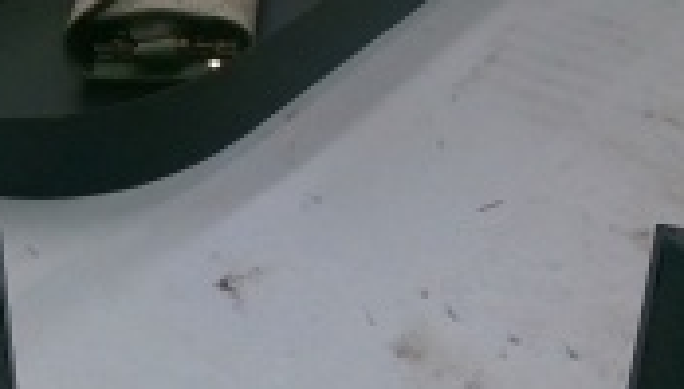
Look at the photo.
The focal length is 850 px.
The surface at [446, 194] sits 25 centimetres from the camera.
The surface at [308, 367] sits 20 centimetres from the camera.
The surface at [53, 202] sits 24 centimetres from the camera.
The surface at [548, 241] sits 24 centimetres from the camera.
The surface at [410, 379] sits 20 centimetres from the camera.
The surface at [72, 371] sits 20 centimetres from the camera.
